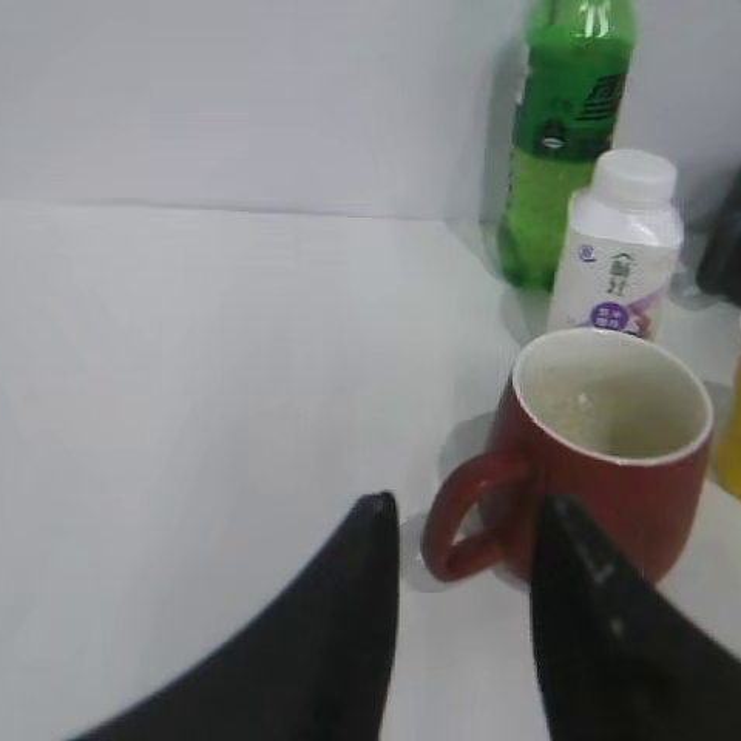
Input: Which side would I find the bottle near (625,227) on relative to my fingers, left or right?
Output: Right
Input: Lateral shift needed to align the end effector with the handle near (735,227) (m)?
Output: Right 0.173m
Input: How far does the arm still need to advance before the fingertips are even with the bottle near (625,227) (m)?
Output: Roughly 0.270m
